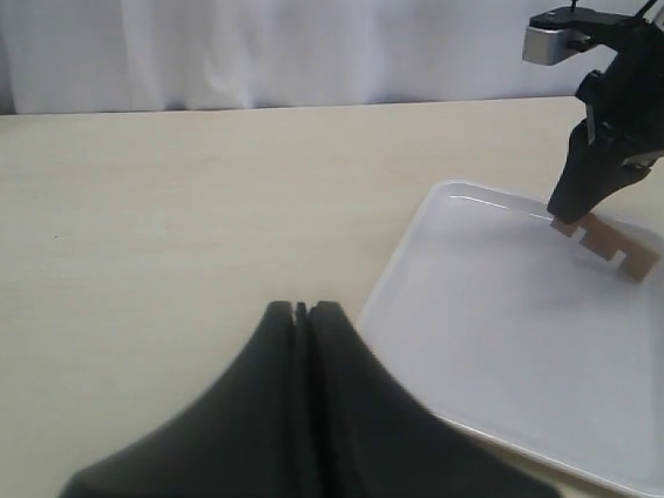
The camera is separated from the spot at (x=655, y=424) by 323 millimeters.
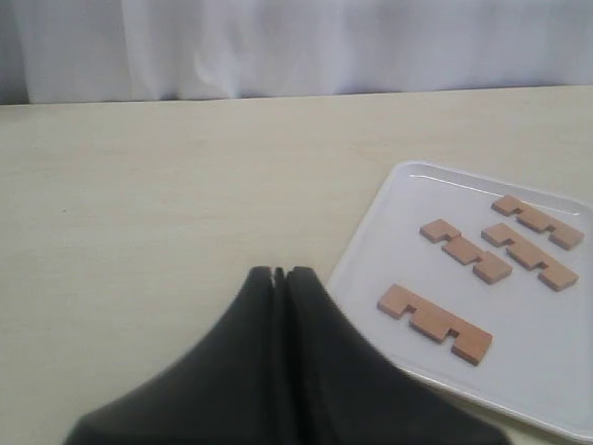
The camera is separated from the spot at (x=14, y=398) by 312 millimeters.
